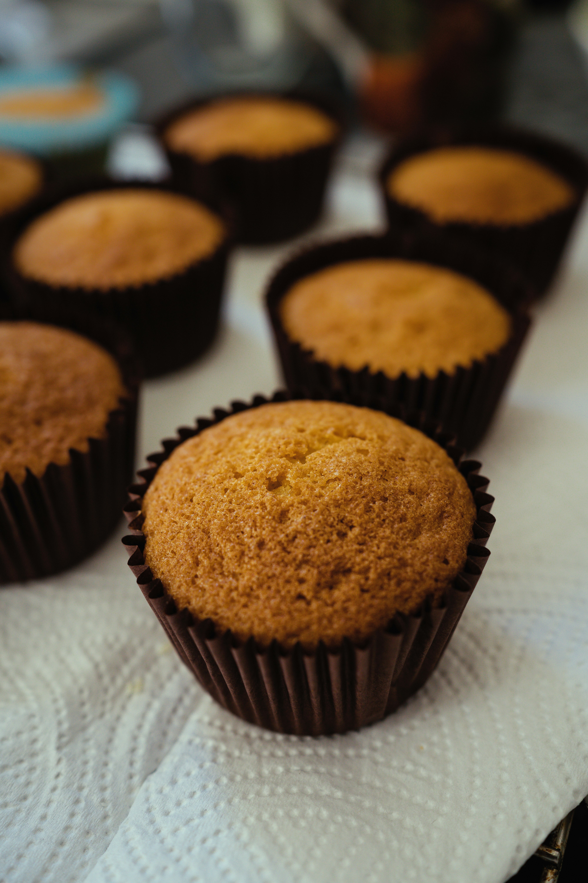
Is the brown paper cupcake liner seen at column 323, row 668 more in the foreground than the point at column 70, row 648? (Y/N)
Answer: Y
I'd like to know the distance between the point at column 424, row 716 and the brown paper cupcake liner seen at column 323, row 668. Round it.
Answer: Roughly 4 centimeters.
Report the depth value at the point at column 424, row 716. Round it.
Answer: 22 centimeters or so.
